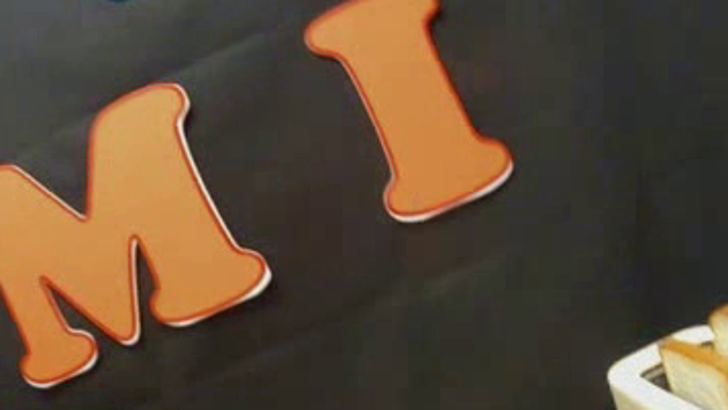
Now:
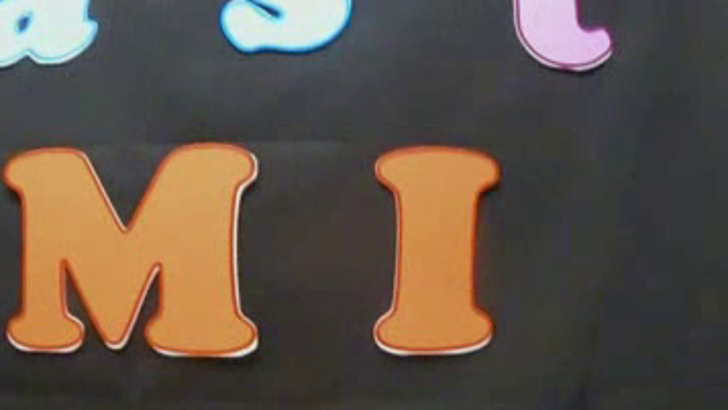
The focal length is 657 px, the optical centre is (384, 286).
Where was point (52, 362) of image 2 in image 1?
[78, 387]
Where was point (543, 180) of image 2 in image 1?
out of view
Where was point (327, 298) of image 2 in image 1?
[319, 194]
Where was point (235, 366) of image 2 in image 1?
[259, 306]
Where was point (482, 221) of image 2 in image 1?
[442, 50]
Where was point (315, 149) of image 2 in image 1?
[236, 53]
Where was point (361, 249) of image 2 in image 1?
[332, 129]
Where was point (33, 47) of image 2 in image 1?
out of view
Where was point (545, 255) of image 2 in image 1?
[526, 72]
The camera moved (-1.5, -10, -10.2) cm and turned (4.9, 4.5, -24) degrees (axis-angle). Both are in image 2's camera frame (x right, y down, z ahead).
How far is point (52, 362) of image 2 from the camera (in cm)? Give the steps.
In image 1: (78, 387)
Lens distortion: too large to triangulate
Estimated depth ≈ 81.3 cm
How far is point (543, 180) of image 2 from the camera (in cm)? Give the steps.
In image 1: out of view, so can't triangulate
Estimated depth ≈ 88.0 cm
